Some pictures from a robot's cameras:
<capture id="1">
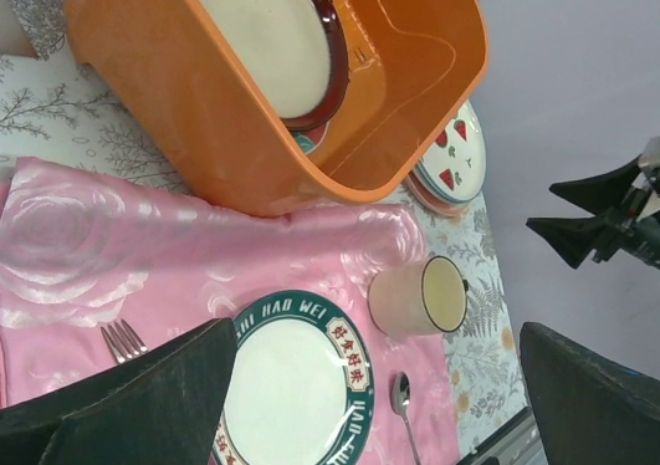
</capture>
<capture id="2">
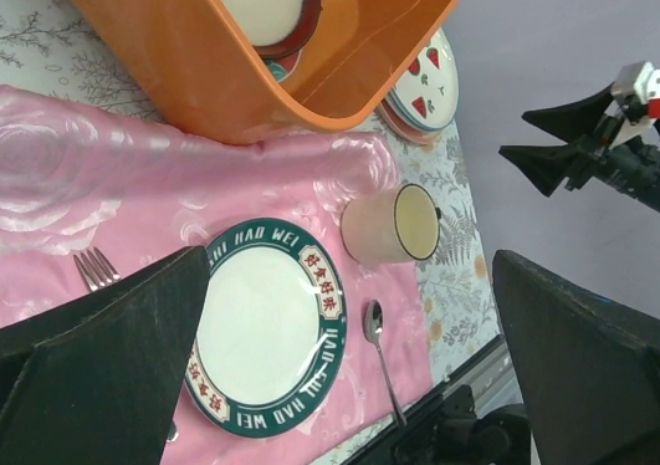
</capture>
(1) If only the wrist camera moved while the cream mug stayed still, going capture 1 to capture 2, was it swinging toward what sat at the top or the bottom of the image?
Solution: the bottom
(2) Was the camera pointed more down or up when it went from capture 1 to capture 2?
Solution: down
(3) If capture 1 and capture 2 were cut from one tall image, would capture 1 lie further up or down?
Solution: up
